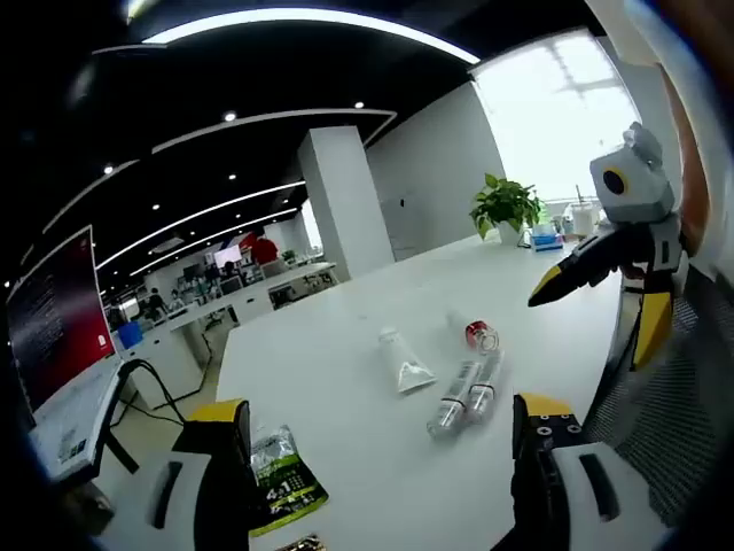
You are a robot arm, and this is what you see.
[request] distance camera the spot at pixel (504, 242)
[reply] 108.7 centimeters
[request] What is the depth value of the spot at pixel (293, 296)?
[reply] 379.3 centimeters
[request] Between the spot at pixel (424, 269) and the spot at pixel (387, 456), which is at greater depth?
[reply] the spot at pixel (424, 269)
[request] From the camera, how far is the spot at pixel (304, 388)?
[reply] 37.6 centimeters
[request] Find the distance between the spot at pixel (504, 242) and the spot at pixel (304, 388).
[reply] 111.6 centimeters
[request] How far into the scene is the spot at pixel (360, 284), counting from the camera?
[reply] 107.4 centimeters
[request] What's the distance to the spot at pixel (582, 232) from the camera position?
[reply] 70.0 centimeters
